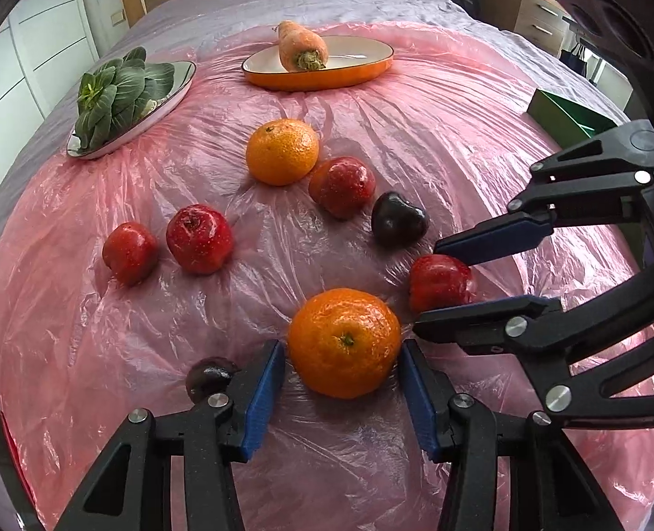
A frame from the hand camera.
### the camera and the spot at pixel (511, 343) less than 12 centimetres apart?
[1] No
[2] Yes
2

### please estimate depth for the spot at pixel (238, 379)
[1] 4 centimetres
[2] 18 centimetres
[3] 9 centimetres
3

### Identify the one closer to the camera: the spot at pixel (165, 456) or the spot at pixel (310, 423).
[1] the spot at pixel (165, 456)
[2] the spot at pixel (310, 423)
1

### How far from the camera would you say the spot at pixel (330, 318) is?
[1] 5 centimetres
[2] 19 centimetres
[3] 10 centimetres
3

### Need depth of the spot at pixel (237, 168) from the camera.
[1] 17 centimetres
[2] 6 centimetres
[3] 10 centimetres
1

### From the spot at pixel (165, 456), how far is the spot at pixel (502, 390)?
[1] 21 centimetres
[2] 13 centimetres
2

### Let me check the distance from the spot at pixel (310, 423) to the spot at pixel (511, 343).
[1] 8 centimetres
[2] 17 centimetres
1

